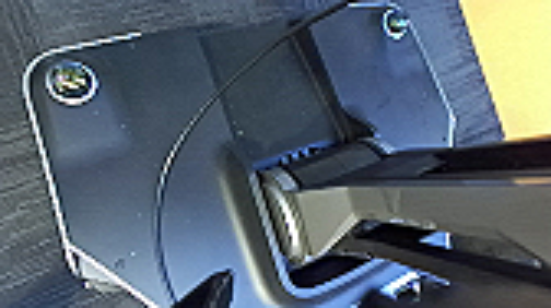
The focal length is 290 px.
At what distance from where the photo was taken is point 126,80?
391 mm

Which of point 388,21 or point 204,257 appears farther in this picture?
point 388,21

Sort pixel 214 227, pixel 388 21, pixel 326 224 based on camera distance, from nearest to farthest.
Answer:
1. pixel 326 224
2. pixel 214 227
3. pixel 388 21

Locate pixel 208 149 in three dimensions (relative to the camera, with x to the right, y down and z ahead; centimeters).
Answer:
(-8.7, -1.8, 40.4)

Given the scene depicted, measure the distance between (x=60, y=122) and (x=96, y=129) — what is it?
0.131 ft

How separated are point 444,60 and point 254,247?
984mm

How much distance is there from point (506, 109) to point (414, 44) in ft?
2.640

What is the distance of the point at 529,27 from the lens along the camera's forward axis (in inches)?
38.04

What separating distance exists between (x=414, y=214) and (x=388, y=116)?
1.132 ft

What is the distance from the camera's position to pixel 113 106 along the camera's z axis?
0.379m

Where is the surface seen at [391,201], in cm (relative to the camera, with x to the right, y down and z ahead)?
(9.0, 3.0, 22.0)

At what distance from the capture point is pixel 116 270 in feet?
1.131

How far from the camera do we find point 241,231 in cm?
38.4

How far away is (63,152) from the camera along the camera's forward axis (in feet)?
1.153

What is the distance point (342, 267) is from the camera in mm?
420

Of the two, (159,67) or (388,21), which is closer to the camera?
(159,67)

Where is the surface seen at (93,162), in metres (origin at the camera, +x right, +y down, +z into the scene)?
(-0.219, 0.000, 0.359)

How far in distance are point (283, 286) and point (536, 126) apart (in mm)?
1188

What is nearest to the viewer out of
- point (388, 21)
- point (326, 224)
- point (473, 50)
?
point (326, 224)

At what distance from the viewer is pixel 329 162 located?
368 mm

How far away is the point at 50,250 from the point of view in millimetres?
573

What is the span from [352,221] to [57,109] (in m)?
0.367

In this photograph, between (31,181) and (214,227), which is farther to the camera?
(31,181)
